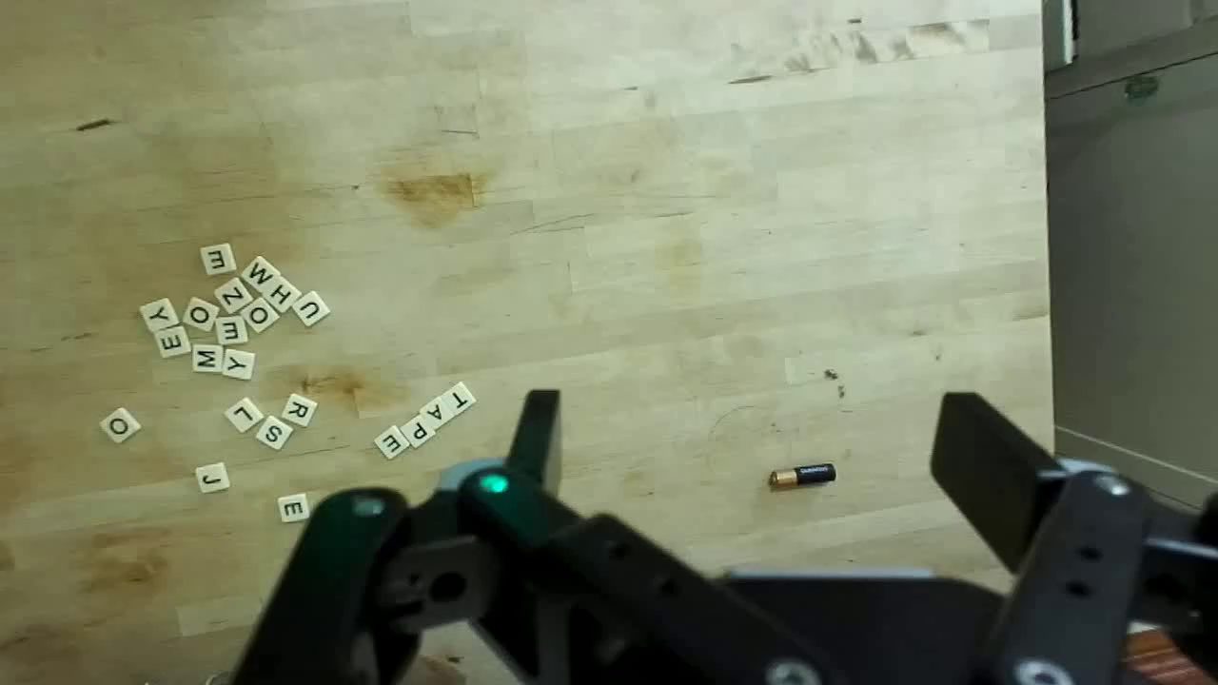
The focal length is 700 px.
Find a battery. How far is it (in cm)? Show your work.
Position in the image: (814, 474)
Edges: (768, 482), (834, 471)
Span in the image = √((834 − 768)² + (482 − 471)²) = 67 px
Real span ≈ 5.3 cm
Depth = focal length × real span / span in the image = 700 × 5.3 / 67 = 55.4 cm
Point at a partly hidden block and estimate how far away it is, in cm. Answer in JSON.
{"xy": [209, 474], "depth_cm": 49.5}
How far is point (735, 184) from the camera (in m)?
0.519
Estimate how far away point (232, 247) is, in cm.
47.9
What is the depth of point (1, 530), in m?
0.484
